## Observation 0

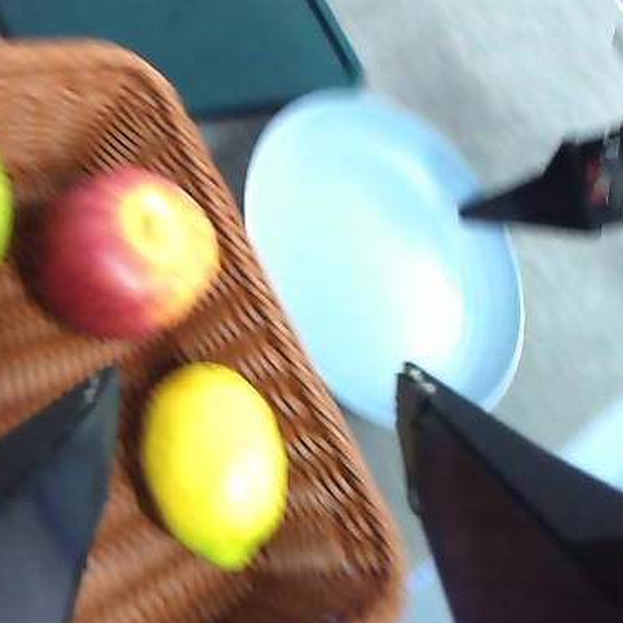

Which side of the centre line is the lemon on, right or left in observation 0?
left
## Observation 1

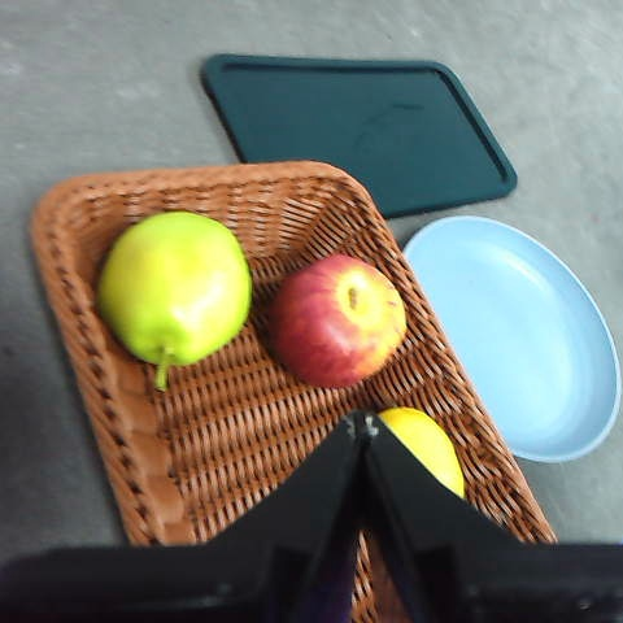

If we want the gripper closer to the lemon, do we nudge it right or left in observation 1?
right
